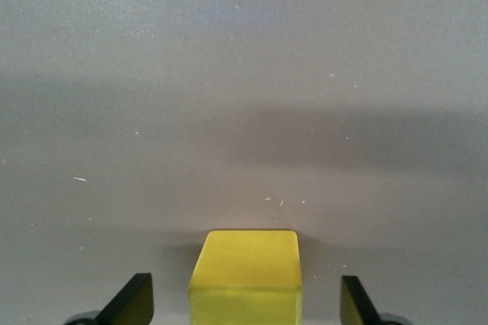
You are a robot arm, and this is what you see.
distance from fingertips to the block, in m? roughly 0.029 m
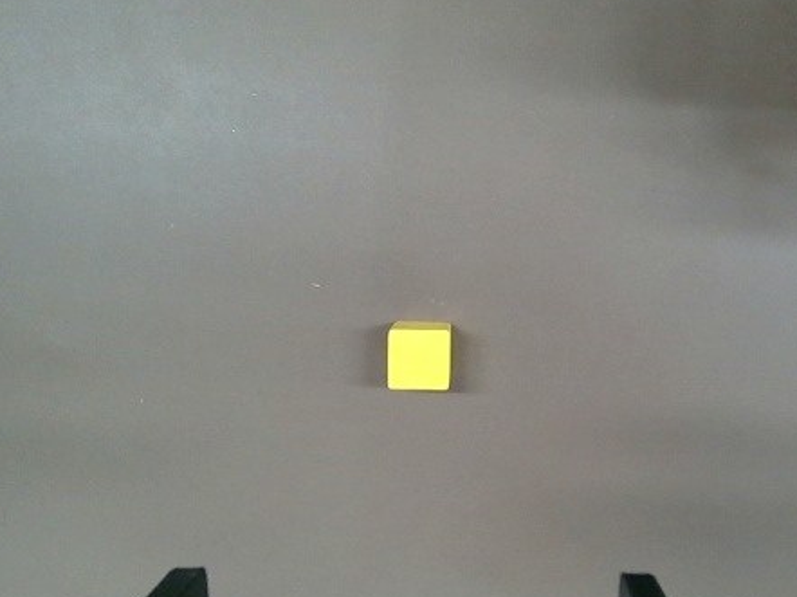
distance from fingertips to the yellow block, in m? roughly 0.398 m
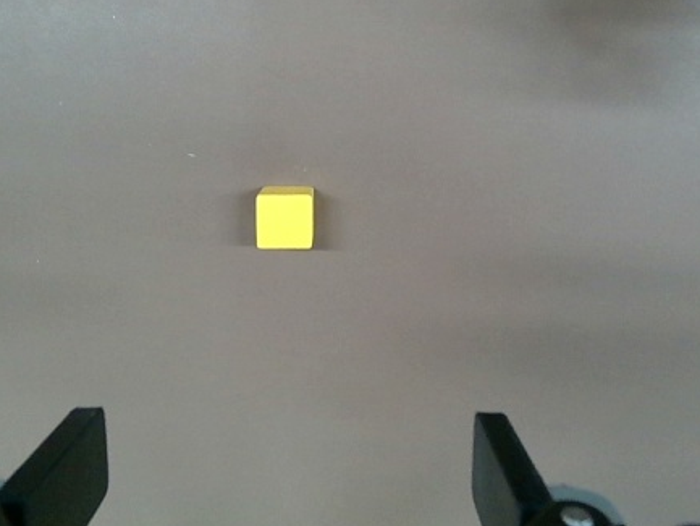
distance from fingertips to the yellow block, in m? roughly 0.395 m
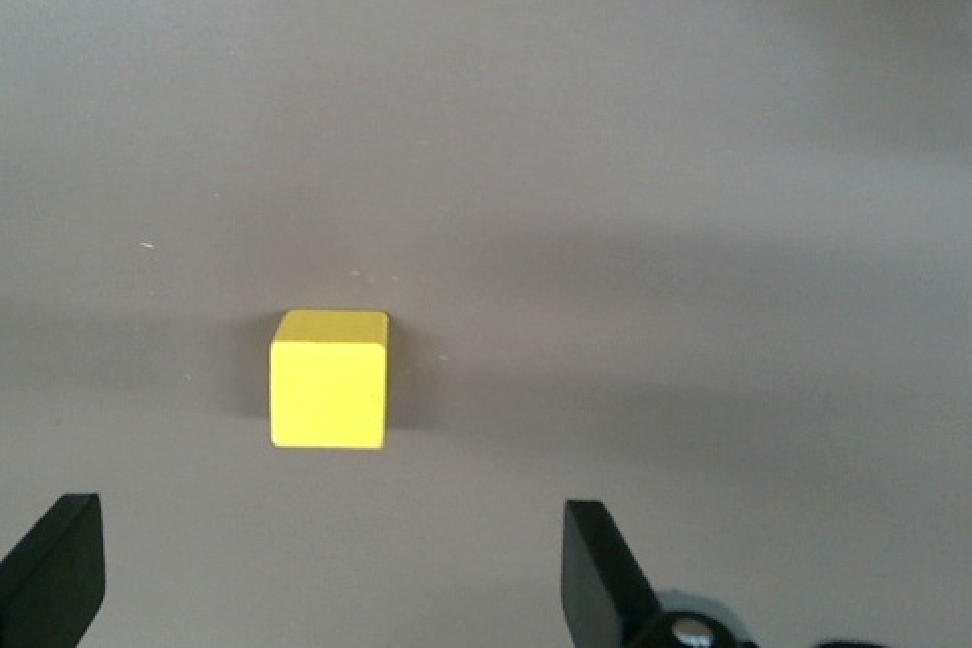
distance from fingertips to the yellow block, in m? roughly 0.174 m
